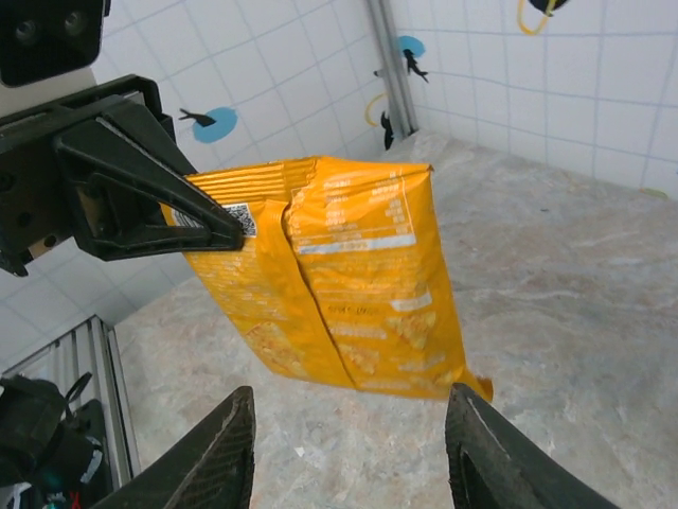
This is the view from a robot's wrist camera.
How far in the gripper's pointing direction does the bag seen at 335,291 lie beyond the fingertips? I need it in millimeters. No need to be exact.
70 mm.

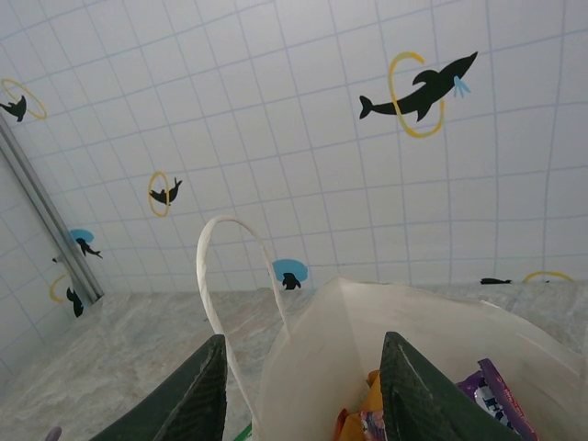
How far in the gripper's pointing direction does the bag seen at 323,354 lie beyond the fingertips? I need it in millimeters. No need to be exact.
141 mm.

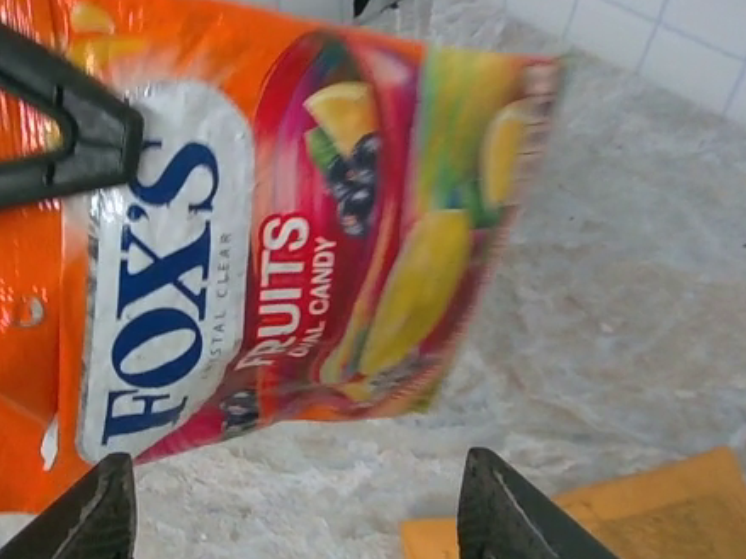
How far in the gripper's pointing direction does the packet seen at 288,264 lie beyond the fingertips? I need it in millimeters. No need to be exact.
65 mm.

